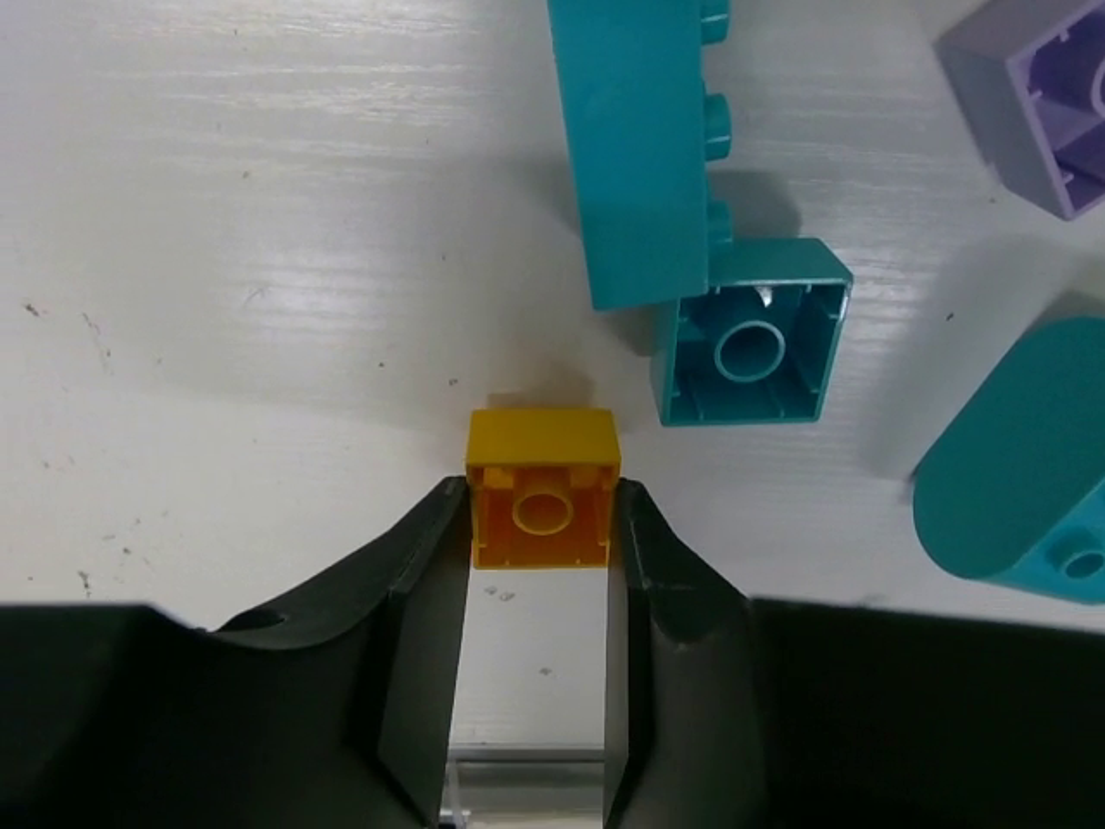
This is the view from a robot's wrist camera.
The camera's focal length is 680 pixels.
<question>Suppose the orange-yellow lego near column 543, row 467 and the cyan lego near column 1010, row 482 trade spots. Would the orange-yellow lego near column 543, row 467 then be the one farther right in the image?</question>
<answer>yes</answer>
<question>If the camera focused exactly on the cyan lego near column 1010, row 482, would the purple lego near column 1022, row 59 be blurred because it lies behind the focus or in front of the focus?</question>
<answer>in front of the focus</answer>
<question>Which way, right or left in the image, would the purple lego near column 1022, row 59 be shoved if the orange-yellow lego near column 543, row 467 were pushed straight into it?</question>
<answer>right</answer>
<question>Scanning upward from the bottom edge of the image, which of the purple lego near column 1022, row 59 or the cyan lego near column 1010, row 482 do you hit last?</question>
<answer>the purple lego</answer>
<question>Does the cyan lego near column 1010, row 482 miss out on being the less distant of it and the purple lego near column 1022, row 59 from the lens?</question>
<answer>yes</answer>
